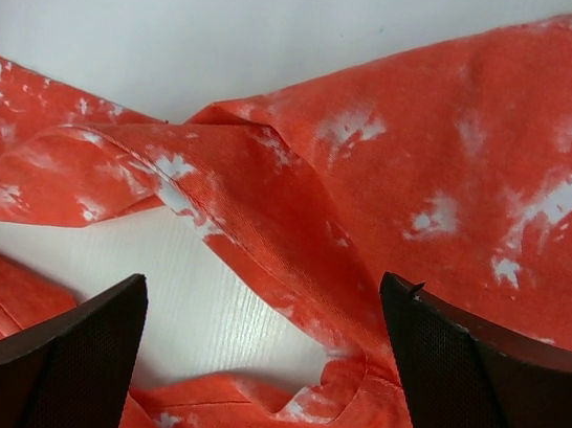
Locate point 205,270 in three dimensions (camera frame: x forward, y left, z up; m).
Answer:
(0.280, 0.055, -0.039)

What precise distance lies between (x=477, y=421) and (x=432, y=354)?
2.3 cm

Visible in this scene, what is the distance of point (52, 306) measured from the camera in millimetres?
297

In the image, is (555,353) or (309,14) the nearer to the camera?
(555,353)

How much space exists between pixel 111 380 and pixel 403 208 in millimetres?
155

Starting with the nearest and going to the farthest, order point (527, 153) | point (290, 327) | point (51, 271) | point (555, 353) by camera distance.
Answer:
point (555, 353)
point (527, 153)
point (290, 327)
point (51, 271)

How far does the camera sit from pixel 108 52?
31.6 centimetres

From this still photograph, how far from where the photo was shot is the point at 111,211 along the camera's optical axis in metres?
0.272

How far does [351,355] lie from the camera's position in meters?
0.232

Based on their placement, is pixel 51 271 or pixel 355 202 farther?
pixel 51 271

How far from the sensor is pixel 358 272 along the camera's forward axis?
8.96 inches

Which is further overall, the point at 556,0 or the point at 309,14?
the point at 309,14

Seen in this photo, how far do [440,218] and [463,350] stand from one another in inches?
5.17

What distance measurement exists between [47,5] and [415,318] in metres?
0.385

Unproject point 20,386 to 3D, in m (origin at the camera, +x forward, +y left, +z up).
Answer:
(0.072, 0.049, -0.032)

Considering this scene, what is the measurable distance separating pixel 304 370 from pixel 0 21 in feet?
1.291

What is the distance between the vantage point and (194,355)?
0.916 ft

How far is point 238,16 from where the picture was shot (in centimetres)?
28.3

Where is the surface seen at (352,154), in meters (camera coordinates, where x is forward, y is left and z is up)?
(0.208, -0.033, 0.030)

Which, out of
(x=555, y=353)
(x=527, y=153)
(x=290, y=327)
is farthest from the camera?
(x=290, y=327)

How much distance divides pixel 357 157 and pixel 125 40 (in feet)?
0.712

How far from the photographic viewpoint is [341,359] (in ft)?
0.763

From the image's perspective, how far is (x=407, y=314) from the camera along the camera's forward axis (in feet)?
0.414
